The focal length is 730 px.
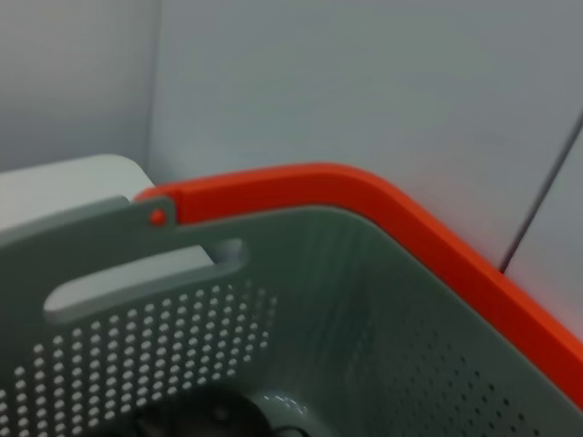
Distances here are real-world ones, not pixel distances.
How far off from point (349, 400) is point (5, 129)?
1.346 feet

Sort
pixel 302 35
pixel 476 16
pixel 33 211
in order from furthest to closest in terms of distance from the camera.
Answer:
pixel 33 211 > pixel 302 35 > pixel 476 16

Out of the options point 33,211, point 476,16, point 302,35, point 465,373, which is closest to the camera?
point 476,16

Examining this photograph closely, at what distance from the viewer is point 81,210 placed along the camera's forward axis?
1.119 ft

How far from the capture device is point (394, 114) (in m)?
0.41

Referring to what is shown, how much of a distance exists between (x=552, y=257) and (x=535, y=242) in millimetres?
11

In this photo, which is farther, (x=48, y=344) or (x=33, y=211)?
(x=33, y=211)

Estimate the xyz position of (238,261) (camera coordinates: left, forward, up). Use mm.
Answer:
(30, 414, -24)

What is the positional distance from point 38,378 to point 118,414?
74mm

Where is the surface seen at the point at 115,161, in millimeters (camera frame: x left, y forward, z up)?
(163, 680, 53)

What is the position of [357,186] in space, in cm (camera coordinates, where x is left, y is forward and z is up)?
(-3.7, 40.4, 1.8)

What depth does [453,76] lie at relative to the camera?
36.3 centimetres

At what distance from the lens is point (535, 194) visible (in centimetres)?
34.1

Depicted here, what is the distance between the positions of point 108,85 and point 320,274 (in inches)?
12.83

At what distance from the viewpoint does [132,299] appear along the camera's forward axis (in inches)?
15.31

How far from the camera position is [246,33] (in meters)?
0.51

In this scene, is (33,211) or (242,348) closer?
(242,348)

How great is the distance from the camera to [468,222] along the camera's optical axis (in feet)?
1.24

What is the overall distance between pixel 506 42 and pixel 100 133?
45.2cm

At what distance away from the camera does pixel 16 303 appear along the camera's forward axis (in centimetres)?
33.9

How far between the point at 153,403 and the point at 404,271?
0.572ft

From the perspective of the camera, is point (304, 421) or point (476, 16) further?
point (304, 421)

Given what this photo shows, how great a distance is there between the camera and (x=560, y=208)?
331 millimetres
